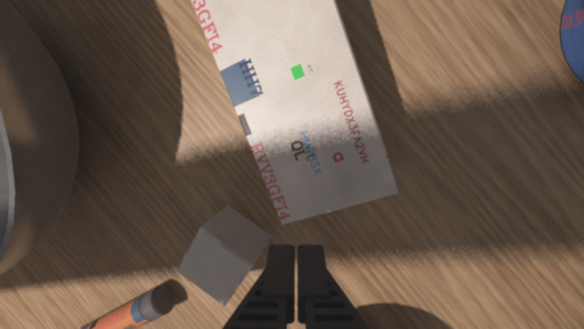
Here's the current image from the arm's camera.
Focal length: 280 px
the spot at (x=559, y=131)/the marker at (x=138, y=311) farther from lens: marker at (x=138, y=311)
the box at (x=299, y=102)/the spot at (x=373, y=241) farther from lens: spot at (x=373, y=241)
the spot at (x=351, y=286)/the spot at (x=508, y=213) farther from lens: spot at (x=351, y=286)
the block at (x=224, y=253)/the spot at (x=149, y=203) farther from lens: spot at (x=149, y=203)
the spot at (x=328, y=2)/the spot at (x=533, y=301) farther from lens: spot at (x=533, y=301)
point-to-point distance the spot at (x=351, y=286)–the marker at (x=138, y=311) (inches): 5.5
